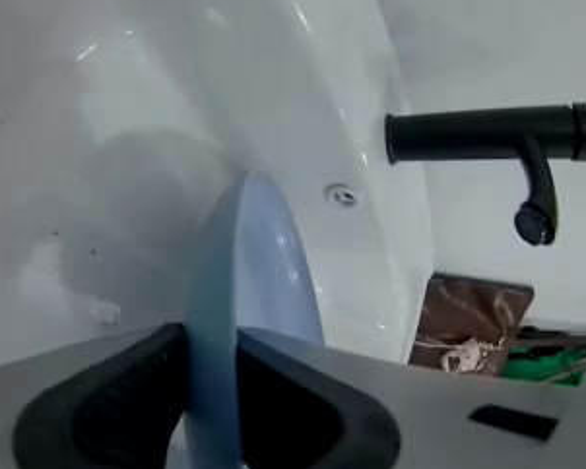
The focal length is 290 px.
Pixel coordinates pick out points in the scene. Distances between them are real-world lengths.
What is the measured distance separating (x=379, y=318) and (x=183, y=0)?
0.429 metres

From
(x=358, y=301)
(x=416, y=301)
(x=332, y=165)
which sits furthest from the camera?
(x=416, y=301)

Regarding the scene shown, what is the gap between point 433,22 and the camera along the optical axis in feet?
0.778

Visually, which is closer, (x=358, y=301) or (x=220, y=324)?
(x=220, y=324)

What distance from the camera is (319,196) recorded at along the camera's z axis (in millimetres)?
271

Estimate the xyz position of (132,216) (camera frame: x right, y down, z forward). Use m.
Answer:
(-0.107, -0.010, 0.178)

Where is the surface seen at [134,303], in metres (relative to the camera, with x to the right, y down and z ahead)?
(-0.109, 0.054, 0.190)

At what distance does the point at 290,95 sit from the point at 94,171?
0.458ft

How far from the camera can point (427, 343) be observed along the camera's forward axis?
580mm

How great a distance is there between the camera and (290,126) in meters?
0.211

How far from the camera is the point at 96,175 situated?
0.149 meters

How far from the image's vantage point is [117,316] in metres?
0.179

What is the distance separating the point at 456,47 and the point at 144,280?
1.147 ft

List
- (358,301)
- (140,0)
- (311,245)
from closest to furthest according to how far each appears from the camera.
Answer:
1. (140,0)
2. (311,245)
3. (358,301)

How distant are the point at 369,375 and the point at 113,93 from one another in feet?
0.639

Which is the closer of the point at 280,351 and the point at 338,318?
the point at 280,351

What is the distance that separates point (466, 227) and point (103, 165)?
503 millimetres

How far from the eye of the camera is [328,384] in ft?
0.245

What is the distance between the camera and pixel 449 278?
593mm

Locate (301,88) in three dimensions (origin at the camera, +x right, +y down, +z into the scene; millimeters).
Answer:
(10, -95, 182)

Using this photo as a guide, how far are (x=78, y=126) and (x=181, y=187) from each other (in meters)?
0.092

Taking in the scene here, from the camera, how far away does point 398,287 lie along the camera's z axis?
1.275 ft

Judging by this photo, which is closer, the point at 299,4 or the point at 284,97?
the point at 299,4
